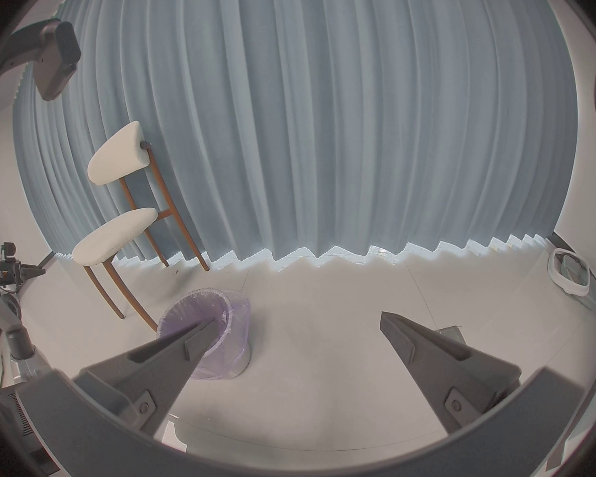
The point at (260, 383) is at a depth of 45.5 cm.
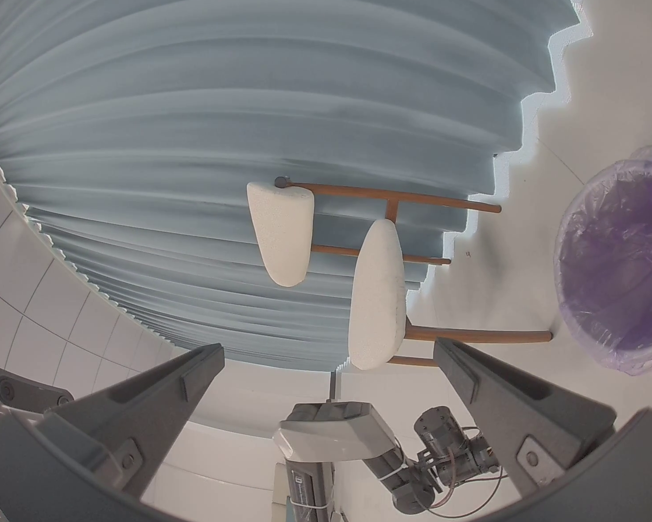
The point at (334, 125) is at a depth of 57.7 cm.
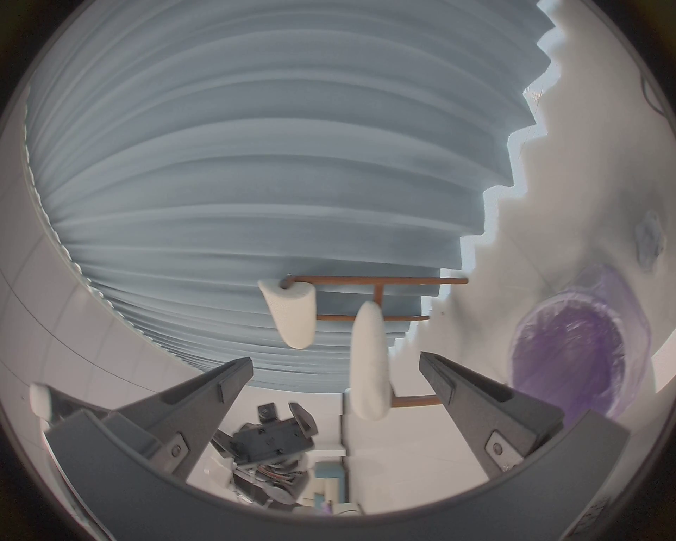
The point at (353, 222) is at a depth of 61.5 cm.
